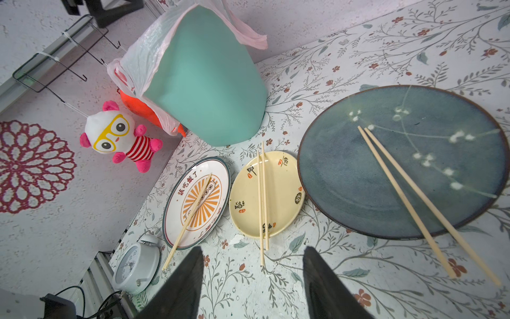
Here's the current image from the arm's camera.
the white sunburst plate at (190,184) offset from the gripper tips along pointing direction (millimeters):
321
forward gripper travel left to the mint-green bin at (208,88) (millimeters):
277
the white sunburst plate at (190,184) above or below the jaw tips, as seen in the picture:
above
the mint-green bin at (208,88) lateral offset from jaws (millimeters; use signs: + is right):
-84
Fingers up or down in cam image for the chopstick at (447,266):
down
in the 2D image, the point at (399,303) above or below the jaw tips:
below
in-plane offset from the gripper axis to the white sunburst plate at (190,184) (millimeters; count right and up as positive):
[-166, -180]
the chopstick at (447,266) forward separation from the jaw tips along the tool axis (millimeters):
36
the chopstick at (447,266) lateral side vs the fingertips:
right
